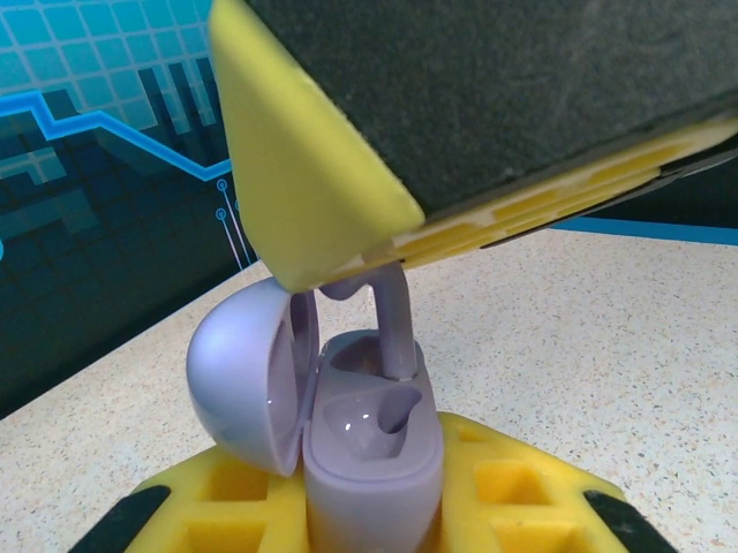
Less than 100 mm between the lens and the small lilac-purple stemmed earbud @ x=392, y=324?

yes

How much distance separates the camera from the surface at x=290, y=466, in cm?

Around 6.1 cm.

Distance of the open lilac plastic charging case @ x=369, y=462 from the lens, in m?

The open lilac plastic charging case @ x=369, y=462 sits about 0.057 m away.

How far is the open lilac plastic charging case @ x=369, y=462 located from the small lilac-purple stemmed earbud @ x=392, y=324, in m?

Best guess: 0.024 m.

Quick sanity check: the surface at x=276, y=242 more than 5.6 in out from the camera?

no

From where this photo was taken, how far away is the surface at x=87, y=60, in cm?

Estimated at 50.7 cm.

